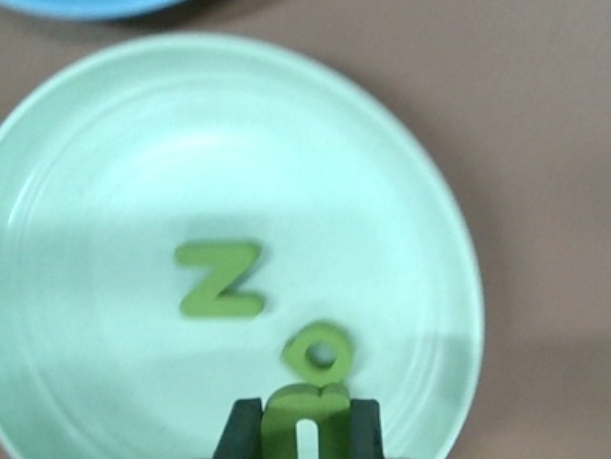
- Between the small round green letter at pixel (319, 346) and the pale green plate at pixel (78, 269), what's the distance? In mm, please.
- Approximately 104mm
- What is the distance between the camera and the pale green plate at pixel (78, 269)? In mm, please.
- Approximately 252mm
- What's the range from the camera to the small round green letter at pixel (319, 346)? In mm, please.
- Approximately 234mm
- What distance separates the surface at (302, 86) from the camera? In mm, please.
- Approximately 209mm
